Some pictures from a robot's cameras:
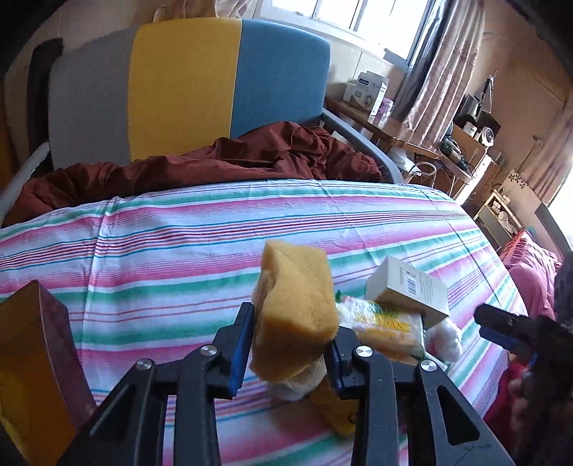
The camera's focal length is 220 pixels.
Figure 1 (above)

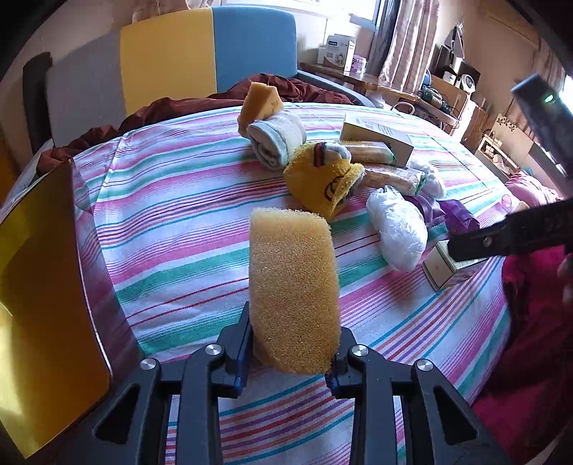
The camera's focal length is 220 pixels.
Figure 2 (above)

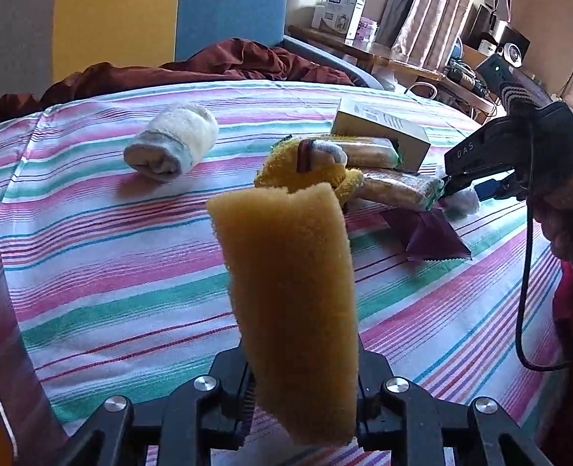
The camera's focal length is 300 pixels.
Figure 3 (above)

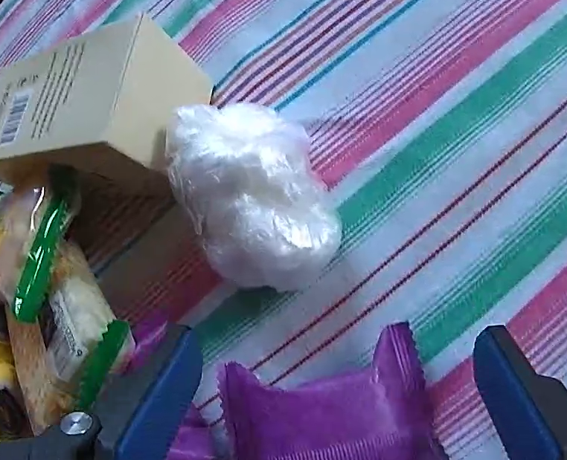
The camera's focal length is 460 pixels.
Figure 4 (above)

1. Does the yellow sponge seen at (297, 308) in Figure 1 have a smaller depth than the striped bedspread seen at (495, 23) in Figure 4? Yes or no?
Yes.
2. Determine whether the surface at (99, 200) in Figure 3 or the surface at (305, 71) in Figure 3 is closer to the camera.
surface at (99, 200) in Figure 3
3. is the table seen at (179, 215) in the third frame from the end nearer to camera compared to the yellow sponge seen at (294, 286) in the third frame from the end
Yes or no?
No.
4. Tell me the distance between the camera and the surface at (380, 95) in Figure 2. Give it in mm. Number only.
839
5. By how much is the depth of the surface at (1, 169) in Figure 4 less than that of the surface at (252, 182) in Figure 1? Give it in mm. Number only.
174
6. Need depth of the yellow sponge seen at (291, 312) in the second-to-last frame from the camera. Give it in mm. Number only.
65
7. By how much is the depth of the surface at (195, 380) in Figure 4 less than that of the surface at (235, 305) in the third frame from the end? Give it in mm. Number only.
23
